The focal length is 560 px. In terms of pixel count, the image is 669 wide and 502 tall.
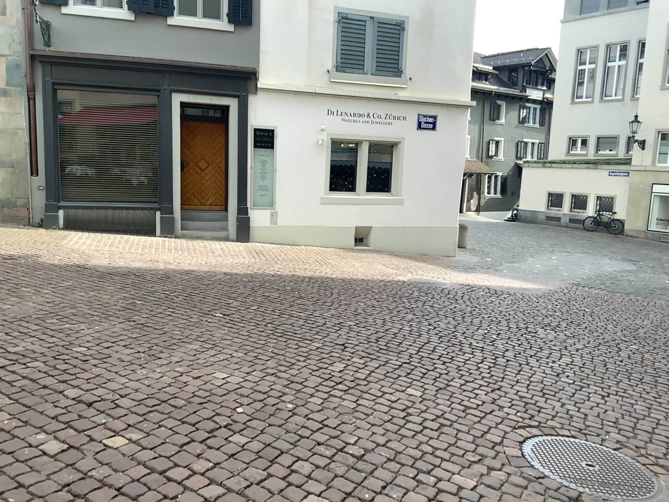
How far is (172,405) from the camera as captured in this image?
3.18m

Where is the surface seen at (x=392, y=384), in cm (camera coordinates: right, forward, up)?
(46, 403, -96)

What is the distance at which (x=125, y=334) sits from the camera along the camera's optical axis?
4.38m

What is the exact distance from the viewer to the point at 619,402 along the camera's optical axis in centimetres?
421

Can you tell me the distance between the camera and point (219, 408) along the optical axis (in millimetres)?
3230

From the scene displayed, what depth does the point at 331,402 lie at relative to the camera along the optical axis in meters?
3.55

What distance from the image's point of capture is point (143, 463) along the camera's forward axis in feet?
8.36

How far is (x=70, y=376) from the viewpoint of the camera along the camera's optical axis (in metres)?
3.40

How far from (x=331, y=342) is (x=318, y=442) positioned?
1957 millimetres

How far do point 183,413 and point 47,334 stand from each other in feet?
5.56

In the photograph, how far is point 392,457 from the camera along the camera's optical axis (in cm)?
292

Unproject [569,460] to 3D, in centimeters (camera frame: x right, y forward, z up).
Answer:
(138, 320, -120)

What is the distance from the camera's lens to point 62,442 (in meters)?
2.63

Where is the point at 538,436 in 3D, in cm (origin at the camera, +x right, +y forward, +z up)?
(130, 345, -115)

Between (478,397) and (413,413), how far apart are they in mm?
688
